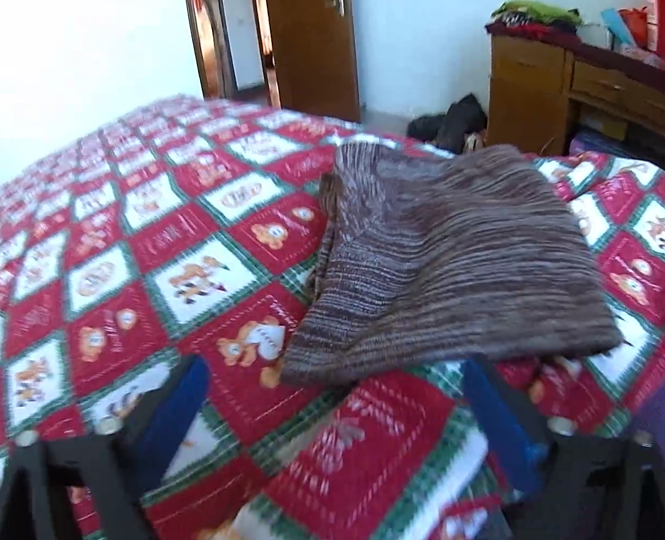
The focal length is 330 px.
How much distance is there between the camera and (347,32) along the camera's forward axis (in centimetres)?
188.0

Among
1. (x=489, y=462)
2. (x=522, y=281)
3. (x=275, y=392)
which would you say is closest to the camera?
(x=489, y=462)

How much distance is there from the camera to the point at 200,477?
0.15 metres

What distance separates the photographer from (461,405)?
0.472 ft

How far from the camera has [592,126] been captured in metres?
0.96

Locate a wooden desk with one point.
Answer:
[614,107]

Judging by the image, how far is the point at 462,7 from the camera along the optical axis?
1.29 m

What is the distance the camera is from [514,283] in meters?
0.17

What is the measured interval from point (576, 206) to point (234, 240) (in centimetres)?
34.0

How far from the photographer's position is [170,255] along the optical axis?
30.5 cm

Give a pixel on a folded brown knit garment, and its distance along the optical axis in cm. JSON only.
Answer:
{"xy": [446, 258], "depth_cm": 20.3}

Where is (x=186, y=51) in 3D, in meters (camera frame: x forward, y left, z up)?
(1.874, 1.066, 1.593)

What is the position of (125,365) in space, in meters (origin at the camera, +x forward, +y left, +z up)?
(0.208, 0.155, -0.072)

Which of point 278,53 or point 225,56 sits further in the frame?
point 225,56

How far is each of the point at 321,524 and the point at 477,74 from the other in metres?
2.02

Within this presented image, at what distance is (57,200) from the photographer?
484mm

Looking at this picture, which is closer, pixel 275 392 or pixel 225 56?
pixel 275 392

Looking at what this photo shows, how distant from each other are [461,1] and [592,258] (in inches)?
74.43

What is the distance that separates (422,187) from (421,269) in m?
0.11
